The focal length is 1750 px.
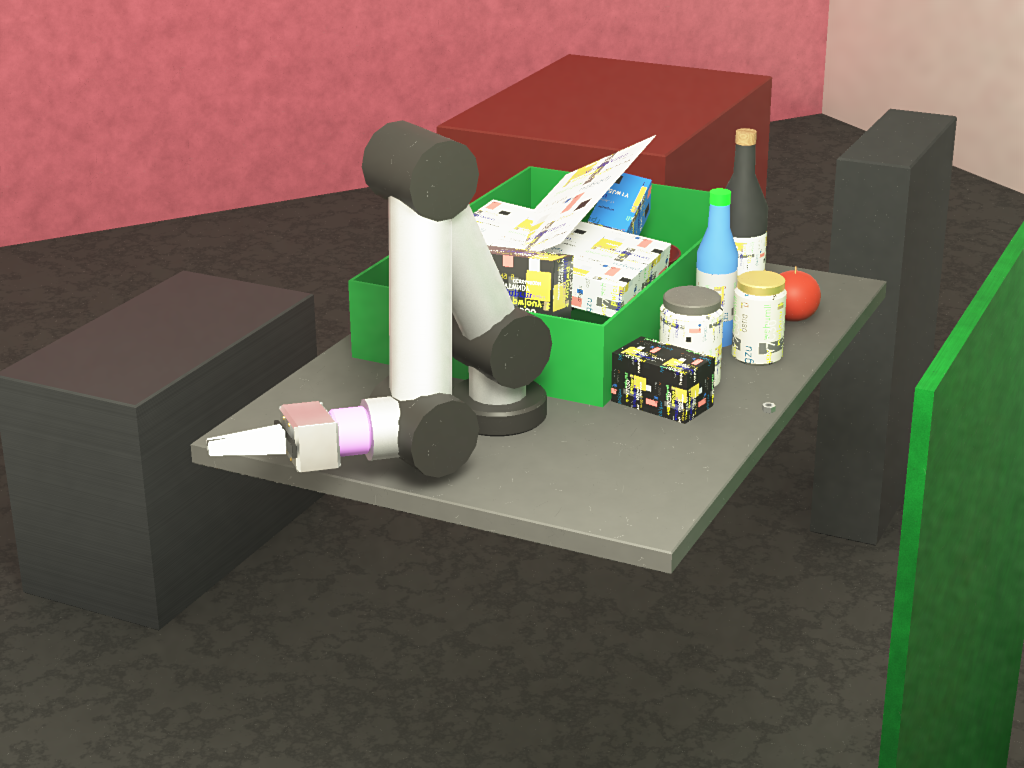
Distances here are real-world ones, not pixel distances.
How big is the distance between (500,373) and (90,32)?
3675 mm

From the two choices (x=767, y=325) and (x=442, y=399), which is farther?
(x=767, y=325)

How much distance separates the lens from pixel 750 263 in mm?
2598

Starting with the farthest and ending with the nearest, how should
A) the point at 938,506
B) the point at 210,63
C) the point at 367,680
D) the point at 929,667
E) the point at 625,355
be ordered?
1. the point at 210,63
2. the point at 367,680
3. the point at 625,355
4. the point at 929,667
5. the point at 938,506

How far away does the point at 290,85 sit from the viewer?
19.406 ft

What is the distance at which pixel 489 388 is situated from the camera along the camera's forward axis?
2.32 m

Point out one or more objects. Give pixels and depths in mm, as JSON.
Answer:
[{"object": "box", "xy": [663, 379], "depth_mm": 2351}, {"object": "jar", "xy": [759, 318], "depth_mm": 2491}]

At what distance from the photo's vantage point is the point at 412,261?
7.017 feet

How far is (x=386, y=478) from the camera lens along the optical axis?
2217 millimetres

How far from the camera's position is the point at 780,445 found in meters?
4.32

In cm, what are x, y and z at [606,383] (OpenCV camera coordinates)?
(12.9, -0.1, 240.1)

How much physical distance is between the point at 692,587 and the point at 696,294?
4.603 feet

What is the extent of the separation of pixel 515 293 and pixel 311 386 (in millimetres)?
319

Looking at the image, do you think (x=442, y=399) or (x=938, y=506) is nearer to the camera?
(x=938, y=506)

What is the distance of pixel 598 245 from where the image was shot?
8.735 ft

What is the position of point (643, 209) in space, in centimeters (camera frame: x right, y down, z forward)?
(21.1, -28.0, 281.3)

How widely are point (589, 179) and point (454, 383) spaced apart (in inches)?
17.72

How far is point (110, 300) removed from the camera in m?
5.22
